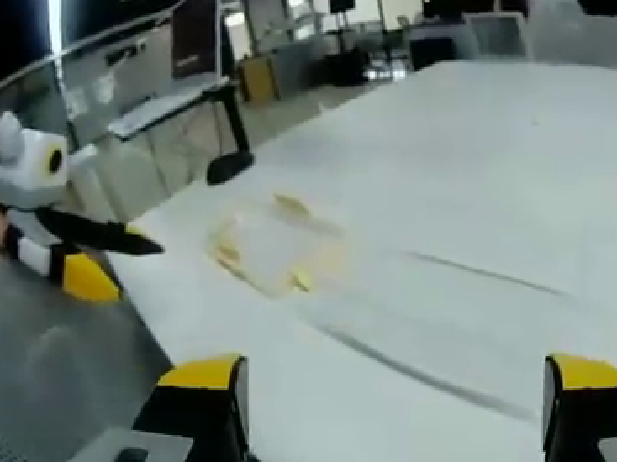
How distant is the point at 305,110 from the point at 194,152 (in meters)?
3.25

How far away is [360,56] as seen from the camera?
15.337 feet

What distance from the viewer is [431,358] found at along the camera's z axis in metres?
0.23

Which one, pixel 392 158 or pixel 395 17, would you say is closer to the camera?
pixel 392 158

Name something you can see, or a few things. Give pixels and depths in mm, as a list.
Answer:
- container (273, 241): 413 mm

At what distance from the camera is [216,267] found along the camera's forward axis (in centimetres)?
40.1

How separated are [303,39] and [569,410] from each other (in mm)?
5584

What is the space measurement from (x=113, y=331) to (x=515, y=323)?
1.185 feet

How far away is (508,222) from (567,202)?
77 mm

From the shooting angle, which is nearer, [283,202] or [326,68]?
[283,202]

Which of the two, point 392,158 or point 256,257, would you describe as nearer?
point 256,257

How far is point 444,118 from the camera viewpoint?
60.5 cm

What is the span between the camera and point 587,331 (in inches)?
7.34

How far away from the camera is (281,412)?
22.7 cm

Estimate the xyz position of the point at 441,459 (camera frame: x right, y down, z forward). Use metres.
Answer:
(0.066, 0.135, 0.165)

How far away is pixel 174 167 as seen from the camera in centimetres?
111.5

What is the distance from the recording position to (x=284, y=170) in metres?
0.59

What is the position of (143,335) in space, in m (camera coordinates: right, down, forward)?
(-0.181, 0.112, 0.342)
